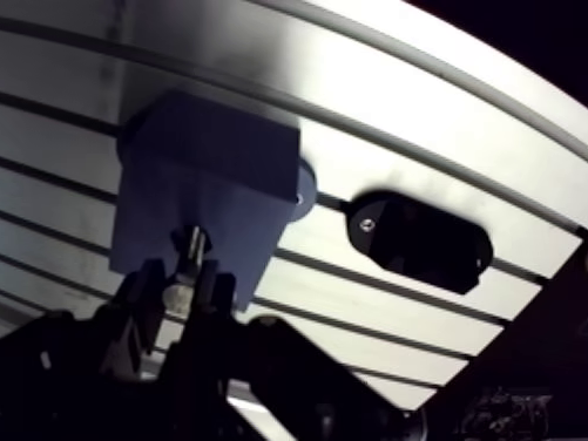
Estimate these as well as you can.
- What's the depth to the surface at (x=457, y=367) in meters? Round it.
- 0.37 meters
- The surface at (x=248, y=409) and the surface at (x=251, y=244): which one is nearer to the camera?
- The surface at (x=251, y=244)
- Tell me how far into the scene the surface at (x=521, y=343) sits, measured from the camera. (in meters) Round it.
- 1.85 meters
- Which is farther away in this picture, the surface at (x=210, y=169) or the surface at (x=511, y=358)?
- The surface at (x=511, y=358)
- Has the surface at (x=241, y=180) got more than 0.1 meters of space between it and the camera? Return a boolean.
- True
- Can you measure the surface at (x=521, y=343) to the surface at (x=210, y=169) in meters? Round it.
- 2.08 meters
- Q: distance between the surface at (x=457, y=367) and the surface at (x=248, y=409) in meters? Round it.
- 0.20 meters
